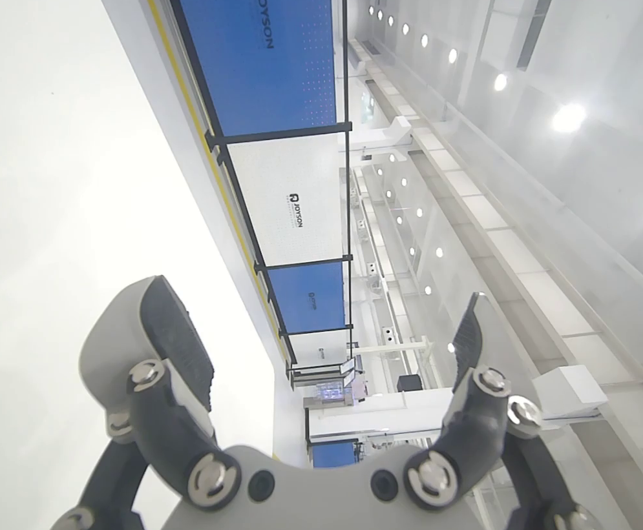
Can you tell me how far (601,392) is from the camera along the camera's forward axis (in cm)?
258.5

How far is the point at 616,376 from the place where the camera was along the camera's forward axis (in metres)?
2.747

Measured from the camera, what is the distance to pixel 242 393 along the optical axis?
641 millimetres

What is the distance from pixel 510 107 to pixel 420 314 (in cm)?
344.1

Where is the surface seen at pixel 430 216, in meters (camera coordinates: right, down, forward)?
(1.978, -0.873, 5.209)

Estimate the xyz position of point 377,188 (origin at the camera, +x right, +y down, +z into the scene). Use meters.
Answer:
(1.266, -1.718, 6.431)

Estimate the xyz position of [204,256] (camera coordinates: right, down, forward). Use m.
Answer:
(-0.201, -0.014, 0.490)

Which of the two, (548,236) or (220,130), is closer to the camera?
(220,130)

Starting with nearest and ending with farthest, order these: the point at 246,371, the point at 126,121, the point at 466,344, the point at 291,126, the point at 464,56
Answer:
the point at 466,344, the point at 126,121, the point at 246,371, the point at 291,126, the point at 464,56

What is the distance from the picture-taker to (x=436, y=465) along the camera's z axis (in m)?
0.060

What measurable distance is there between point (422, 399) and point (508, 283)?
6.358ft

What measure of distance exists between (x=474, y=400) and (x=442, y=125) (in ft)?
20.460

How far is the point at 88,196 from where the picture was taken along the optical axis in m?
0.253

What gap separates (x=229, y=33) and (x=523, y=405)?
1.881 metres

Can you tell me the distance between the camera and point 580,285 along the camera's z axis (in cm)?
322.6

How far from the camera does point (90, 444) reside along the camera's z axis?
0.791 feet

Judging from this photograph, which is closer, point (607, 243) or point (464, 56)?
point (607, 243)

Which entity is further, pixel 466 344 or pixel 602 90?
pixel 602 90

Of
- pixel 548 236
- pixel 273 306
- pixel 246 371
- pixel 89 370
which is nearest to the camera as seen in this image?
pixel 89 370

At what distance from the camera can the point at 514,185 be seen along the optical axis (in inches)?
156.70

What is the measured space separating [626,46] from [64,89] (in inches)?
164.76

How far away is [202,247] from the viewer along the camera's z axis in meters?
0.487

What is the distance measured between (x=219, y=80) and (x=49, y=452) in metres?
1.830
